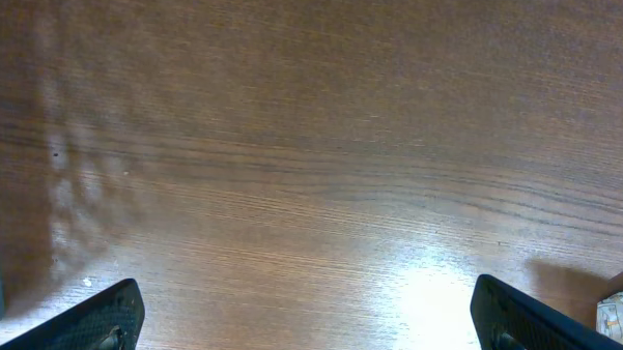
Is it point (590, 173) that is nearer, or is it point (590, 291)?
point (590, 173)

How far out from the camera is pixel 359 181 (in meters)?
0.260

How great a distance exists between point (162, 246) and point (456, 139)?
9.71 inches

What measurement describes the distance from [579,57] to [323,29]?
0.596ft

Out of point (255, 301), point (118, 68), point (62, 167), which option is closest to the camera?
point (118, 68)

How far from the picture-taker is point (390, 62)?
23.4 cm

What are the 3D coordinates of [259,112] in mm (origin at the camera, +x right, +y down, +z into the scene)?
(-37, -45, 241)

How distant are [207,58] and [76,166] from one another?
5.11 inches

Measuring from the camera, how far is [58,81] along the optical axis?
23.0 centimetres

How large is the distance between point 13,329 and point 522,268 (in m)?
0.451

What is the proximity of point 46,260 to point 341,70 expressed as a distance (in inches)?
11.10

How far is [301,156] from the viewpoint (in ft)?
0.828

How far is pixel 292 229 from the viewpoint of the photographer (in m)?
0.271

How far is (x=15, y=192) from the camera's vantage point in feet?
0.833

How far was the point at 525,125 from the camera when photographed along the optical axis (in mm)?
250

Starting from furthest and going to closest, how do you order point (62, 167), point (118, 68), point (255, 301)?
point (255, 301), point (62, 167), point (118, 68)

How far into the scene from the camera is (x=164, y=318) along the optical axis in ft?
0.969

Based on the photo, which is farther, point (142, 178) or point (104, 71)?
point (142, 178)

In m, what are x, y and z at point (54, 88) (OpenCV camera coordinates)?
(-0.179, -0.060, 0.232)

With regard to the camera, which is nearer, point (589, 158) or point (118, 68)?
point (118, 68)

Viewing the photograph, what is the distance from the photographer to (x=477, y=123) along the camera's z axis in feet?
0.815

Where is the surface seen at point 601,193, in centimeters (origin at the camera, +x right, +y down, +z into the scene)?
(23.4, 1.5, 26.9)

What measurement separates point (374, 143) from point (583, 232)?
0.197 meters
